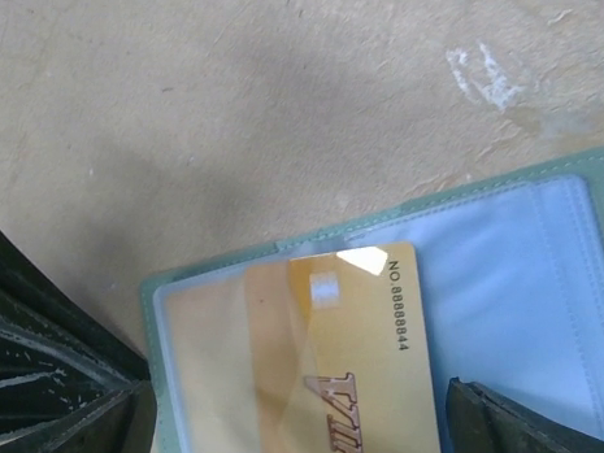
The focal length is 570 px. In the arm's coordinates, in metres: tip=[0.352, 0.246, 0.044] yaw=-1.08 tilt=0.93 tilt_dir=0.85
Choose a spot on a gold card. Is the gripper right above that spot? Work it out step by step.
Gold card: at (342, 378)
Where the gripper would land: (334, 400)
Gap right in the picture ≈ 0.002 m
Gap up in the picture ≈ 0.006 m
Picture right, in the arm's axes = (cos(yaw), sin(yaw)) = (cos(-1.08), sin(-1.08)) = (0.471, -0.882)
Picture up, in the arm's axes = (-sin(yaw), cos(yaw)) = (0.882, 0.471)
Move = gap right * picture right + gap up * picture up = 0.002 * (0.471, -0.882) + 0.006 * (0.882, 0.471) = (0.006, 0.001) m
Target = tip + move = (0.352, 0.246) + (0.006, 0.001) = (0.358, 0.247) m
Distance to move = sqrt(0.006^2 + 0.001^2) = 0.006 m
Lined up (within 0.02 m)? 0.006 < 0.02, so yes
